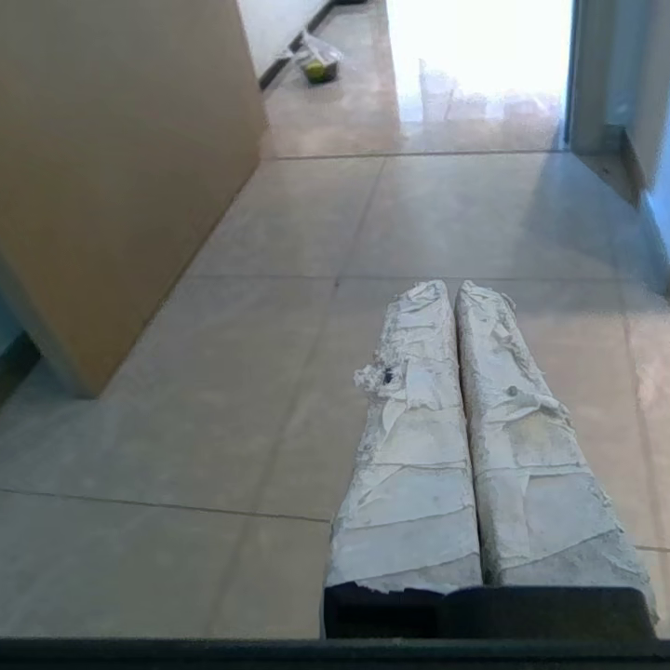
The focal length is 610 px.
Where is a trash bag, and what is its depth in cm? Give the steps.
Location: (316, 57)
Opposite edges: (297, 50), (337, 73)
Apparent size = √((337 − 297)² + (73 − 50)²) = 46 px
Actual size ≈ 17.2 cm
Distance from the camera = focal length × actual size / apparent size = 610 × 17.2 / 46 = 228.1 cm
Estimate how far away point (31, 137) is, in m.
0.99
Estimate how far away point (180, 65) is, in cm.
142.6
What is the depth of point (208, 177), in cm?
156.4
